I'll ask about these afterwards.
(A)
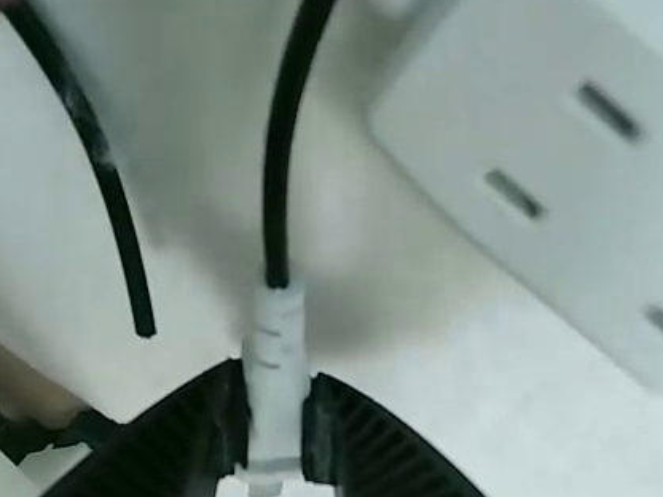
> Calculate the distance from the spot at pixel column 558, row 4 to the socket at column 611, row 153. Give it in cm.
1.5 cm
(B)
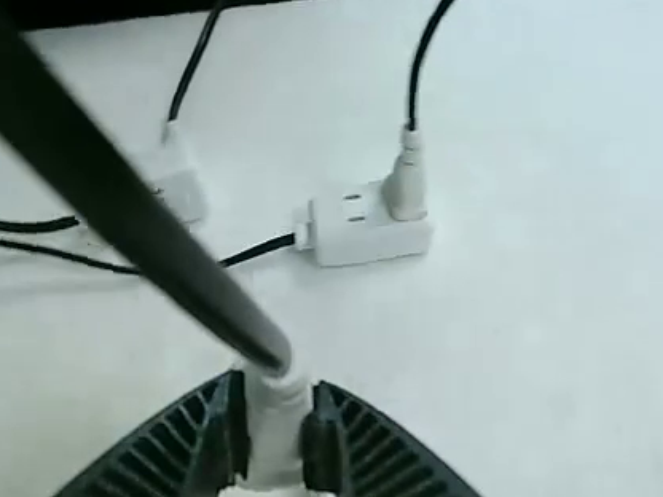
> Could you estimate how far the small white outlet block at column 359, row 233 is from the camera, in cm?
29.2 cm
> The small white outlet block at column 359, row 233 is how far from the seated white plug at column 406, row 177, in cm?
3.0 cm
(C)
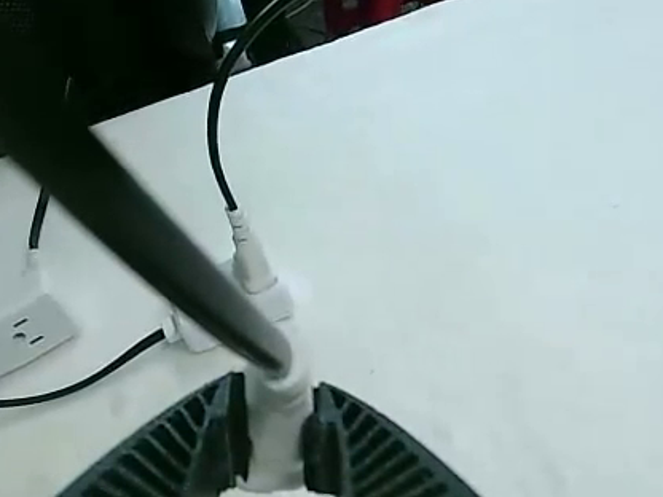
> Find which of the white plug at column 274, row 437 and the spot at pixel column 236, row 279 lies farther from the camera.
the spot at pixel column 236, row 279
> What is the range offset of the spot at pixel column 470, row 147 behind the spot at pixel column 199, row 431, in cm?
23.5 cm
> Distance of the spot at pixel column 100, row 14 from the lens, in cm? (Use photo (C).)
45.5 cm
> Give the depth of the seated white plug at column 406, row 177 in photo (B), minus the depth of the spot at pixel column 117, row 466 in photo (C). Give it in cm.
17.8 cm
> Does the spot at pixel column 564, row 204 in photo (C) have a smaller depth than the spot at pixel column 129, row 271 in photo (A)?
no
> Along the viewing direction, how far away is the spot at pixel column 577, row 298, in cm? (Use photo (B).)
28.7 cm
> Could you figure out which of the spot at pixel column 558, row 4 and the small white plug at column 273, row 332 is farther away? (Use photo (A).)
the small white plug at column 273, row 332
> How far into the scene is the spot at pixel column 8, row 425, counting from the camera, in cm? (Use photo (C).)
30.5 cm
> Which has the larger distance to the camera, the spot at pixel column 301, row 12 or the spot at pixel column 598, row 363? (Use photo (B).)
the spot at pixel column 301, row 12
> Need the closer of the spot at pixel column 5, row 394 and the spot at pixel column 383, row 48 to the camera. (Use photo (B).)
the spot at pixel column 5, row 394
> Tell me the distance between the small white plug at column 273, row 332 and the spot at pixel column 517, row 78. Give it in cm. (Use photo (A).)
6.3 cm
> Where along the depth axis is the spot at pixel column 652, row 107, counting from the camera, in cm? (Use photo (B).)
34.1 cm
